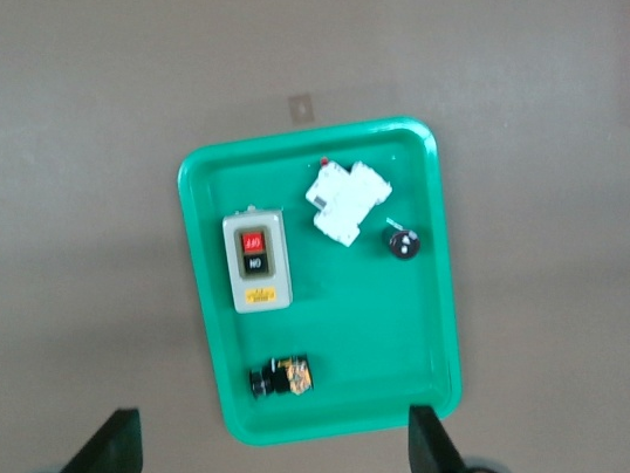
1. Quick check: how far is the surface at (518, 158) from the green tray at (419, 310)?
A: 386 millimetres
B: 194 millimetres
B
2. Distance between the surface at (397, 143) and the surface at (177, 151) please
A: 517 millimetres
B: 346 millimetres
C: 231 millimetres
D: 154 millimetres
C
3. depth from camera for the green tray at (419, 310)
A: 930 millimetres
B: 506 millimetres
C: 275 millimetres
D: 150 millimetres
B
